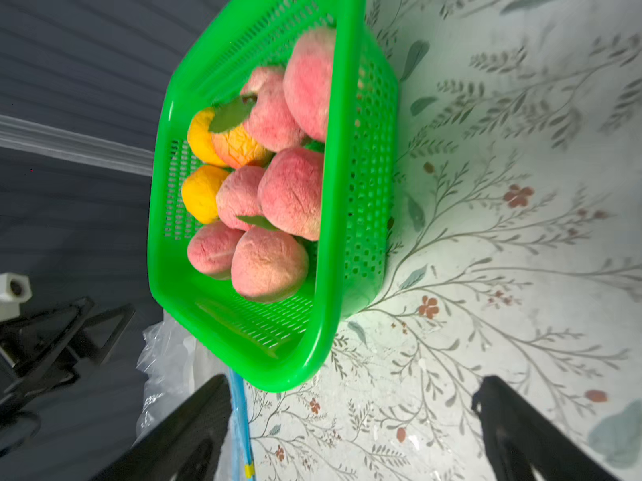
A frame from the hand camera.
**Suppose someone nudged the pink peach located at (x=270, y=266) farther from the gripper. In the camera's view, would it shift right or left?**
left

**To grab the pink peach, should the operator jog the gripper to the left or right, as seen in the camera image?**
left

